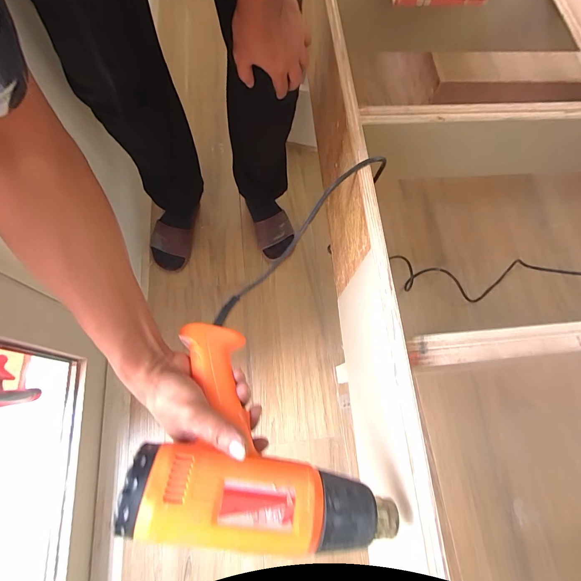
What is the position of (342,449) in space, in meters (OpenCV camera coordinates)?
(0.117, 0.355, 0.705)

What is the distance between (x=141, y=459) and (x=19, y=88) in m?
0.284

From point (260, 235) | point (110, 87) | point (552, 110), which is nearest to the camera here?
point (110, 87)

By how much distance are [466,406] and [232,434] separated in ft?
2.263

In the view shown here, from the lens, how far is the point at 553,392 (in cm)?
77.3

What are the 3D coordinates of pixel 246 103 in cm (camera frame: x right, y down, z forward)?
(-9.0, -38.3, 65.1)

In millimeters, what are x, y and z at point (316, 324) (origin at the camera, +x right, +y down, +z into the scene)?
(66, 86, 813)

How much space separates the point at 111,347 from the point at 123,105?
0.433 m

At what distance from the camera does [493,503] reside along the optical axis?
0.681 metres

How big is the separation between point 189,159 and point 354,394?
0.612 metres

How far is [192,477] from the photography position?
255mm

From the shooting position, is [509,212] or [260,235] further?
[509,212]

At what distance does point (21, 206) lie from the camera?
0.243 meters

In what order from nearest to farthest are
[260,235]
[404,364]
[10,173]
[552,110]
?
[10,173]
[404,364]
[552,110]
[260,235]

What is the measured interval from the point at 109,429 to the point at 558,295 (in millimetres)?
1185

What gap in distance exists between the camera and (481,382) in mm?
778

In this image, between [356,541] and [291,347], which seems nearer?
[356,541]

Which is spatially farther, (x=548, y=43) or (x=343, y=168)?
(x=548, y=43)

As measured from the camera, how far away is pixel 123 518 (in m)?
0.235

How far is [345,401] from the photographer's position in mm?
747

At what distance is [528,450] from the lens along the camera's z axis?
726mm

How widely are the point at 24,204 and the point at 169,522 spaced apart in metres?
0.266

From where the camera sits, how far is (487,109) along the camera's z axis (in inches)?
21.35
